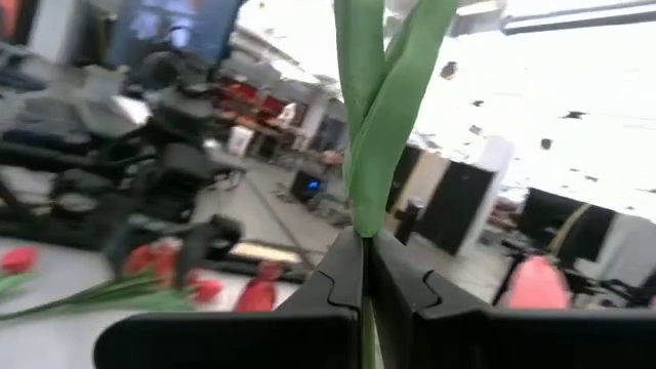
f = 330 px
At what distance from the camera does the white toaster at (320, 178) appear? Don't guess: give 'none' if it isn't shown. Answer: none
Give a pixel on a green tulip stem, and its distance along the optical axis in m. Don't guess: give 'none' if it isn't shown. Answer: (381, 114), 0.10 metres
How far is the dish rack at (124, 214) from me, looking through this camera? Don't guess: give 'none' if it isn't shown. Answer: none
